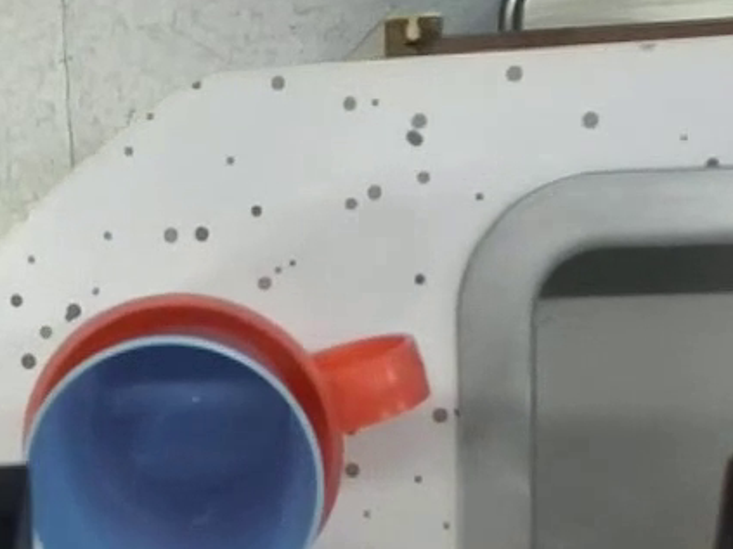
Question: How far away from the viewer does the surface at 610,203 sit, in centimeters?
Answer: roughly 26.0 centimeters

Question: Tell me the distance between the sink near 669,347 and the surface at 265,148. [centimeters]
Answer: roughly 12.1 centimeters

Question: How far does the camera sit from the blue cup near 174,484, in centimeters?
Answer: roughly 21.4 centimeters

